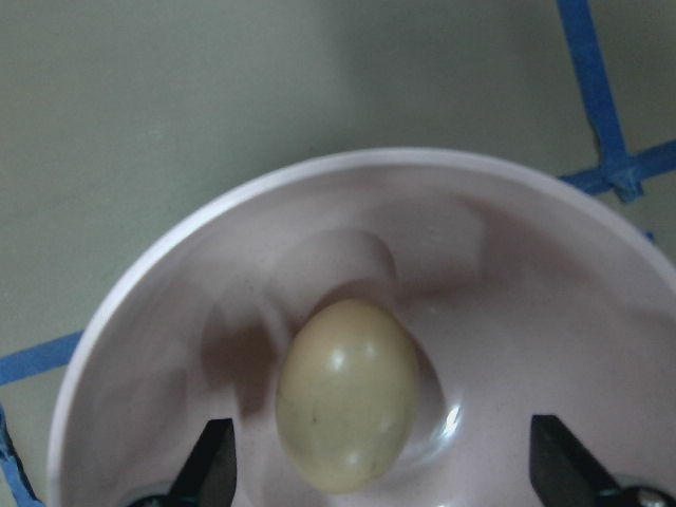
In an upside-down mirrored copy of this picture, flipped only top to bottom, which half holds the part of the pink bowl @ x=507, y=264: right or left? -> right
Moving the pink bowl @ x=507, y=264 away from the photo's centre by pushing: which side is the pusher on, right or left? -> left
